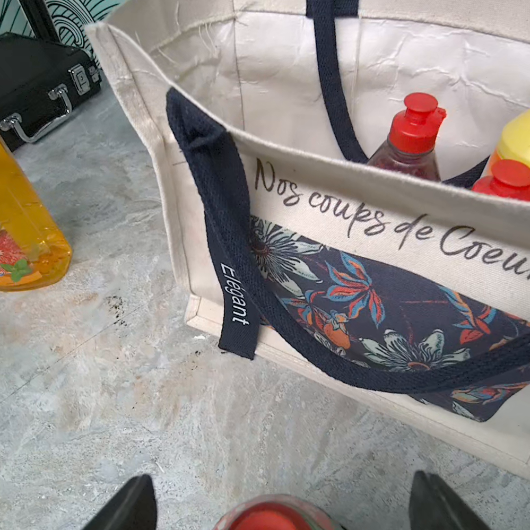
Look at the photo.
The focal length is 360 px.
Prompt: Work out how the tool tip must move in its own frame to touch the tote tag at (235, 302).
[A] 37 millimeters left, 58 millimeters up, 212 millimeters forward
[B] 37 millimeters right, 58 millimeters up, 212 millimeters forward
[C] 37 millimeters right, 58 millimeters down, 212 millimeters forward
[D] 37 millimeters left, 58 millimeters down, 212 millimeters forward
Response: [D] 37 millimeters left, 58 millimeters down, 212 millimeters forward

